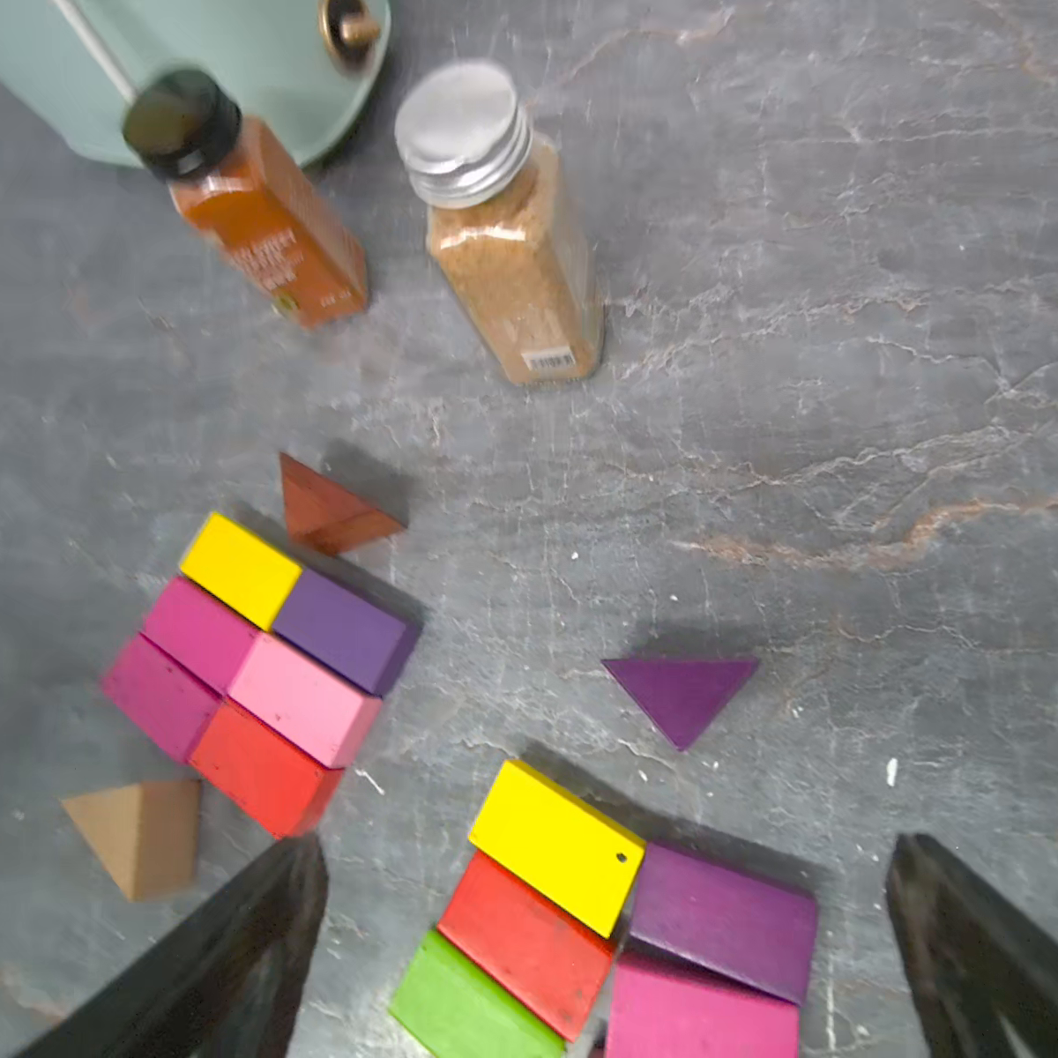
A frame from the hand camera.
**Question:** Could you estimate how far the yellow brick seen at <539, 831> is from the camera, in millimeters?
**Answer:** 218 millimeters

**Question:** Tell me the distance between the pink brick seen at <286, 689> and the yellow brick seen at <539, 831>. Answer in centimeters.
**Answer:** 12 centimeters

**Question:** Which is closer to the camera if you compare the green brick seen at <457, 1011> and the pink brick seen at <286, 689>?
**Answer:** The green brick

